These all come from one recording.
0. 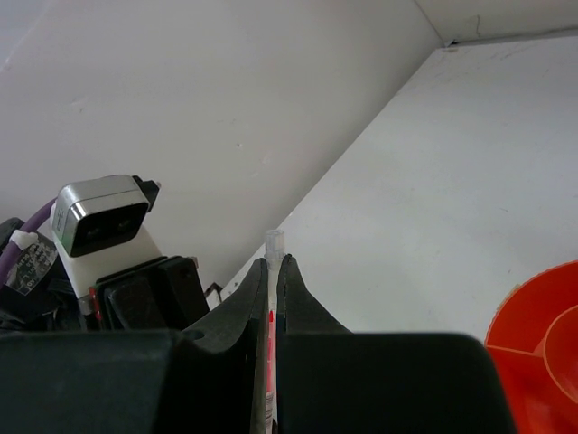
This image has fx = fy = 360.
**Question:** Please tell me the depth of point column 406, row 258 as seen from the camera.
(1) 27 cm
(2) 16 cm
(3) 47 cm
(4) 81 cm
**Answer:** 3

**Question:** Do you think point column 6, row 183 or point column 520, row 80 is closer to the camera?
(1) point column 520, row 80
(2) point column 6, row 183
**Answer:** 1

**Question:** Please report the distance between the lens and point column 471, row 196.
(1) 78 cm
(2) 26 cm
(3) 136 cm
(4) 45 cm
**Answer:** 4

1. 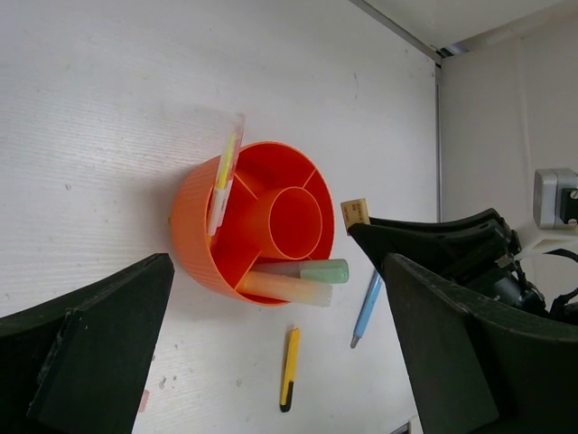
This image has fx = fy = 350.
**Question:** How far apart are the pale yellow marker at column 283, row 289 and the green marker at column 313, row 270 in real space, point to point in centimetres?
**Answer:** 3 cm

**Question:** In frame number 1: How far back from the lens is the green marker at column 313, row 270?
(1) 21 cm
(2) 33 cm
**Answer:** 2

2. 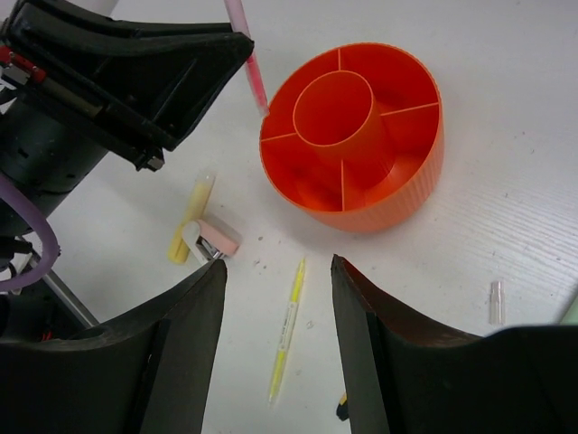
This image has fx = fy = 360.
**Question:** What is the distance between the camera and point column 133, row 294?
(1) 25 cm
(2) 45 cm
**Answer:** 2

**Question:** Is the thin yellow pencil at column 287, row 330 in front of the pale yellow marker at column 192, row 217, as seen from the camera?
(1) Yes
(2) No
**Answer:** 1

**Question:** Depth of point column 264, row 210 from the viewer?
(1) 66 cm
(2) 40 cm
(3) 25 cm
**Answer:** 2

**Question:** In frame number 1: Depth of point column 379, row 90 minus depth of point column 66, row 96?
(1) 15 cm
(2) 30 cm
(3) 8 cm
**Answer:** 2

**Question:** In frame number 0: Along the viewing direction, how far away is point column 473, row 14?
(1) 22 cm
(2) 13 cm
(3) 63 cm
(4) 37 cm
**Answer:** 3

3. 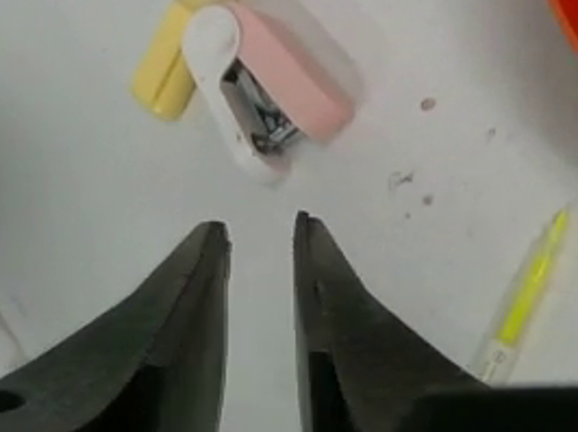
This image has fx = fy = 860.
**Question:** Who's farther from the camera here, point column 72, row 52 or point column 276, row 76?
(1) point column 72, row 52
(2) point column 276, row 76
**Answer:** 1

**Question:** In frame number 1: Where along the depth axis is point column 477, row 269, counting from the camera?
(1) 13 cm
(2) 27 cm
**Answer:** 2

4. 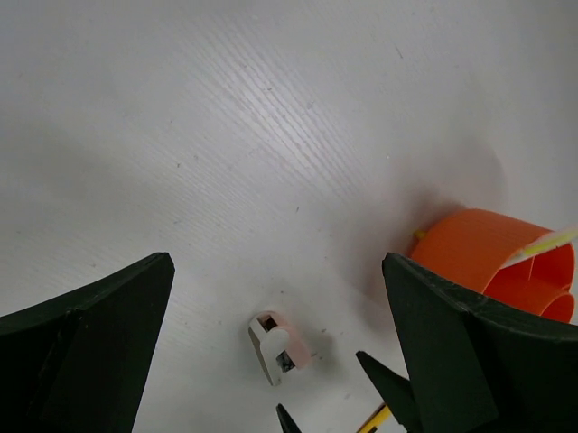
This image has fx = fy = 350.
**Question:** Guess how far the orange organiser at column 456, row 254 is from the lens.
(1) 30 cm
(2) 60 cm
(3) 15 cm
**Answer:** 1

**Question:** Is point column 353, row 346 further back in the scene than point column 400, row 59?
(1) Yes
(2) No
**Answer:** 1

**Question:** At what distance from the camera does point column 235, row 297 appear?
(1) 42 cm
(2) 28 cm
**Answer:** 2

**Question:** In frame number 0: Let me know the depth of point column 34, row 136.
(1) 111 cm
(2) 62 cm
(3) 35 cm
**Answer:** 2

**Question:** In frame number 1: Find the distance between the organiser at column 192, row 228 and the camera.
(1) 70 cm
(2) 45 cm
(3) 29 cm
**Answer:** 3

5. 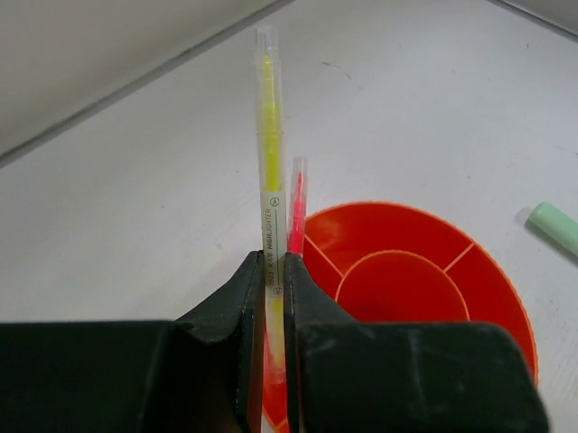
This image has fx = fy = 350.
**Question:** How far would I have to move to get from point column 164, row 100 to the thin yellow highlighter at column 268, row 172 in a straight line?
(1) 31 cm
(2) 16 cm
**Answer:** 1

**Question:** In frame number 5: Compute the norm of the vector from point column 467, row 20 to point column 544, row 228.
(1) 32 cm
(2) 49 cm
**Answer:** 1

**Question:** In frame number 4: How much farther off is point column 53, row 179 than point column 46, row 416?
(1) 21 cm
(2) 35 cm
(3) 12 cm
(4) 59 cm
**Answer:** 3

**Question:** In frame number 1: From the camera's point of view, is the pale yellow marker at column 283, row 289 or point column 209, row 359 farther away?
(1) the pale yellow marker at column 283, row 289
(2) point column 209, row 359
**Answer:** 2

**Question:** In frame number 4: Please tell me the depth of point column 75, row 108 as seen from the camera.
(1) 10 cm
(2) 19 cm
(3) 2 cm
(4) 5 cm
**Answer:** 2

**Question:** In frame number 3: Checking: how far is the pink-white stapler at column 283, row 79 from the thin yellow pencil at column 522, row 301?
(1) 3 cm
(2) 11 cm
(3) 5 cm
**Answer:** 2

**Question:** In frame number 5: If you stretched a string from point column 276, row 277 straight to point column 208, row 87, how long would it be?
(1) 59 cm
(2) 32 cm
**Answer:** 2

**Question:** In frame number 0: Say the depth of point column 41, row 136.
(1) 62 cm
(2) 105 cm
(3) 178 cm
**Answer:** 1

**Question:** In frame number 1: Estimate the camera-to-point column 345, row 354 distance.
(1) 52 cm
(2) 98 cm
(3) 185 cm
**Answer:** 1

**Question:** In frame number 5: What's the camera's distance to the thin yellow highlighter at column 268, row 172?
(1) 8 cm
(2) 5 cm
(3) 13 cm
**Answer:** 3

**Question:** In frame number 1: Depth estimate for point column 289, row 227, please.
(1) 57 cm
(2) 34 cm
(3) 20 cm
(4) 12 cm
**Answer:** 2

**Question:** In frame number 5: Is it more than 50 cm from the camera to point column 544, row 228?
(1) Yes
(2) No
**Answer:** 2

